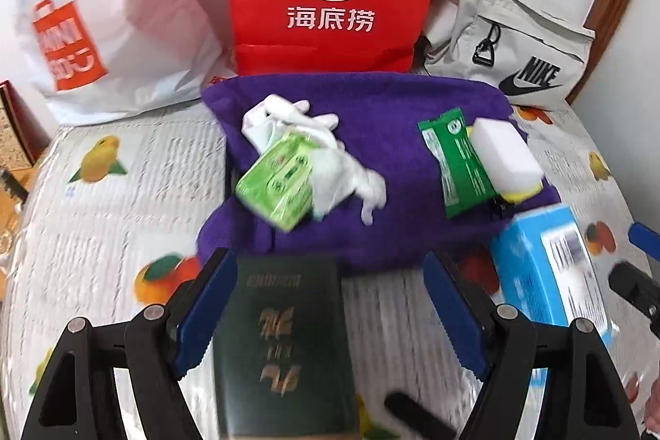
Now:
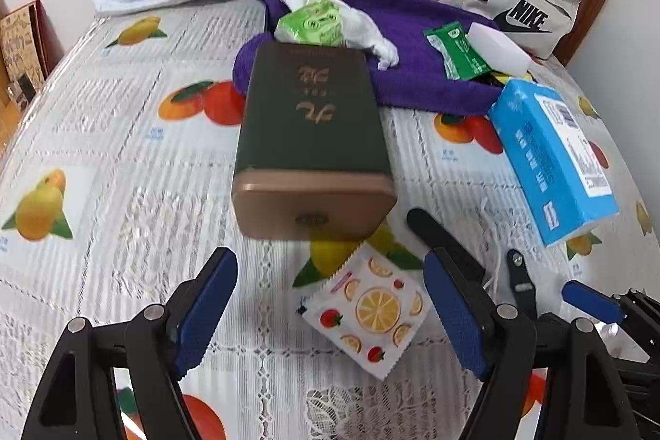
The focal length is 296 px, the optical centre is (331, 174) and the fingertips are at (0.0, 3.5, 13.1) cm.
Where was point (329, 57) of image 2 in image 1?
[293, 286]
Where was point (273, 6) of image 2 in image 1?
[233, 142]
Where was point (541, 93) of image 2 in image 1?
[549, 225]
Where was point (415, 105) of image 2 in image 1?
[404, 256]
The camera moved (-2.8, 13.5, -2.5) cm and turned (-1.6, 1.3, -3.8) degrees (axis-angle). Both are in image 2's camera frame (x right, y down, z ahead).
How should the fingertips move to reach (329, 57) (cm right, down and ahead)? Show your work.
Match in image 1: (293, 286)
Lens distortion: small
Corrected for the turn = (293, 286) rotated by (1.6, -1.3, 3.8) degrees = (280, 274)
Parallax in y = 274 - 57 = 217 px
Pixels from centre = 274 - 174 = 100 px
Depth = (focal length × move down - pixels from centre × move ahead) / parallax = (296 × 13.5 - 100 × (-2.5)) / 217 = (3996 - (-250)) / 217 = 4246 / 217 = 19.6 cm
Right of the camera ≈ -0.2 cm
Down from the camera ≈ -8.2 cm
From the fingertips = (right, down, depth) - fingertips = (-0.2, -8.2, 19.6) - (0.0, 3.5, 13.1) = (-0.2, -11.7, 6.5) cm
Between the fingers? no
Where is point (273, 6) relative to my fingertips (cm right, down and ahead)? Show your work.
Match in image 1: (233, 142)
Lens distortion: too large to triangulate
Depth ≈ 27.3 cm
Right of the camera ≈ -6.1 cm
Down from the camera ≈ -17.8 cm
From the fingertips = (right, down, depth) - fingertips = (-6.1, -17.8, 27.3) - (0.0, 3.5, 13.1) = (-6.1, -21.3, 14.2) cm
Between the fingers? no
